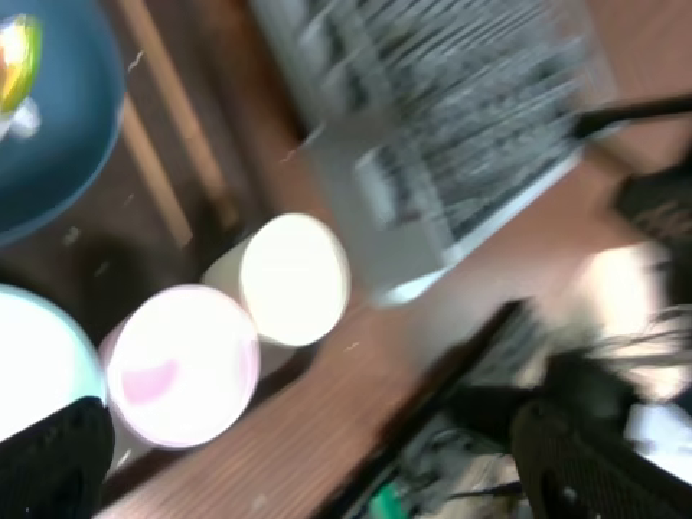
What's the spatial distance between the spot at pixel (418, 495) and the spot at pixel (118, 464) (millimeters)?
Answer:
They're about 253 mm apart.
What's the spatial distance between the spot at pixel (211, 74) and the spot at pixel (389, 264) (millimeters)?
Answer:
They're about 214 mm apart.
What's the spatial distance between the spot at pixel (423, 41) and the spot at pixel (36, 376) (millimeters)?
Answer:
They're about 501 mm apart.
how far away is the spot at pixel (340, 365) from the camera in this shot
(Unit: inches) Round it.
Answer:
Looks like 16 in.
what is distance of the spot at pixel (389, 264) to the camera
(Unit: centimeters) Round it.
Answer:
Estimated at 41 cm.
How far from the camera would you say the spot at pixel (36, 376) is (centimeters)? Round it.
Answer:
24 cm, roughly.
